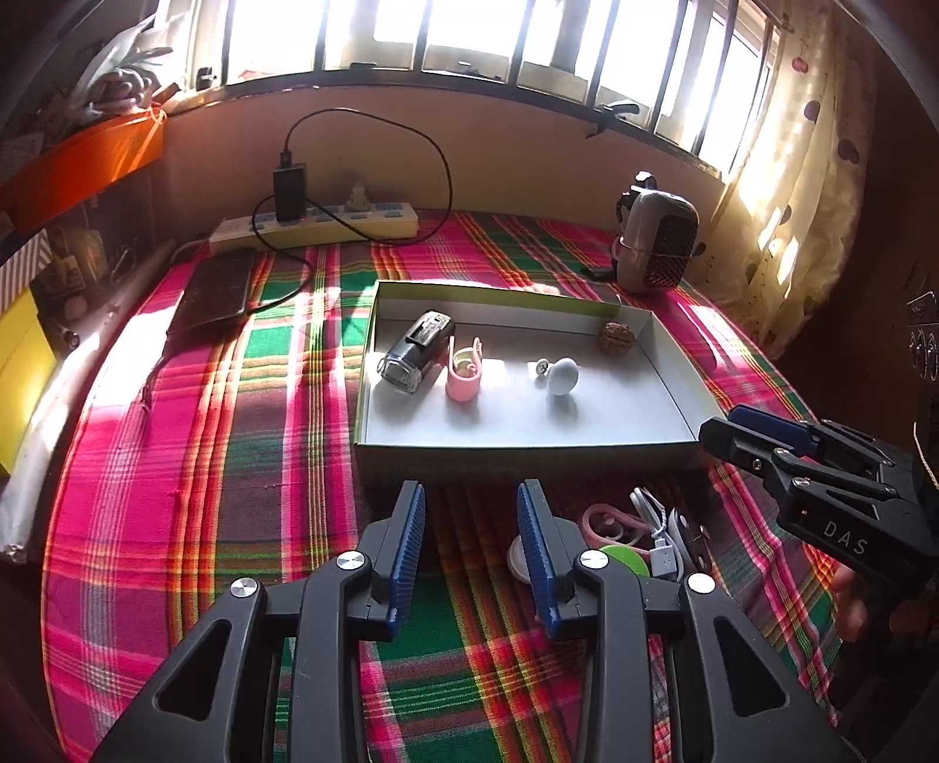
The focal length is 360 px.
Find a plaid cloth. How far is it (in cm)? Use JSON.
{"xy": [236, 480], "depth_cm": 16.4}
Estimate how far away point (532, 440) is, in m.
0.217
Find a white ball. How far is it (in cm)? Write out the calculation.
Pixel: (562, 374)
Endpoints: (562, 358), (562, 394)
Size in pixels = 394 - 358 = 36 px
Actual size ≈ 2.5 cm
Distance from the camera = focal length · actual size / size in pixels = 360 · 2.5 / 36 = 25.0 cm
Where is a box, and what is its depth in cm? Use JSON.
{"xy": [634, 411], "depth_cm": 25.1}
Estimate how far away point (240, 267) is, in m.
0.293
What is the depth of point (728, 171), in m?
0.534
